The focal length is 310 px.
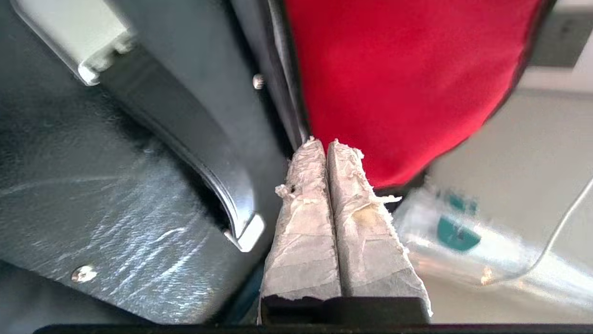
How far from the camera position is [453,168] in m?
0.789

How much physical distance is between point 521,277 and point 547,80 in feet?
1.656

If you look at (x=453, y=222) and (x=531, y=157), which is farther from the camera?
(x=531, y=157)

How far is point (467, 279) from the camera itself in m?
0.552

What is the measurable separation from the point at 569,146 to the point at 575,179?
8.0 centimetres

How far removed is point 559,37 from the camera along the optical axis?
650mm

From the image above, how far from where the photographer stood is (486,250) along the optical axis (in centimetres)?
53.8

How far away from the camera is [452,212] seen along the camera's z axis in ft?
1.873

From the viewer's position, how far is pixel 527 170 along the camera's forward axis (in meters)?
0.698

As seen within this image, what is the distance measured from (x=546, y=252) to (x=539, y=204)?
0.441 feet

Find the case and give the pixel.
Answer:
[112,187]

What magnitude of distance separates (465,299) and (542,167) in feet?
1.138

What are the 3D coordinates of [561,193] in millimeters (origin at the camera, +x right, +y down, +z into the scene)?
(572, 56, 652)

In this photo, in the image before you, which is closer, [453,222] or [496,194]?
[453,222]

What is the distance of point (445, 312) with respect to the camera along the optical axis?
0.652 meters

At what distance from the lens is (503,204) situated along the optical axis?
68.9cm

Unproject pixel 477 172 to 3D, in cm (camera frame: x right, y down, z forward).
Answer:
(44.5, 1.4, 75.2)
